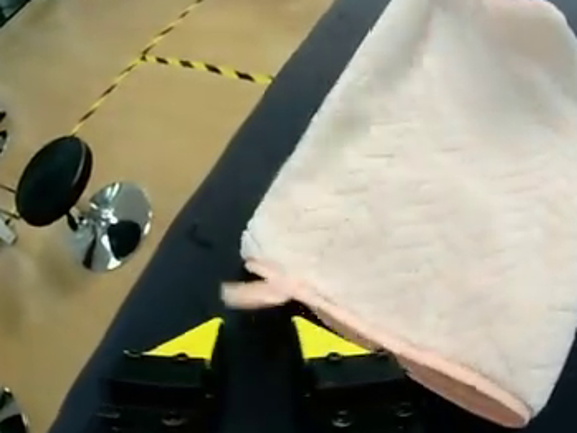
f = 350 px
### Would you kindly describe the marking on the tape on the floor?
The tape has black and yellow diagonal stripes.

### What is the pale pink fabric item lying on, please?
A dark, cloth-like surface

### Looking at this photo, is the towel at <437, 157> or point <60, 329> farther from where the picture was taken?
Farther: point <60, 329>

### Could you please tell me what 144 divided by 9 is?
144 divided by 9 is 16.

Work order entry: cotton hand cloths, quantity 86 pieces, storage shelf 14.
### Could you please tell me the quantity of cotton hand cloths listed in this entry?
The entry lists 86 pieces.

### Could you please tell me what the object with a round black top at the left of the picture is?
A stool with a chrome base

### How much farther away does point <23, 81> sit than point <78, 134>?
It's 0.43 m deeper.

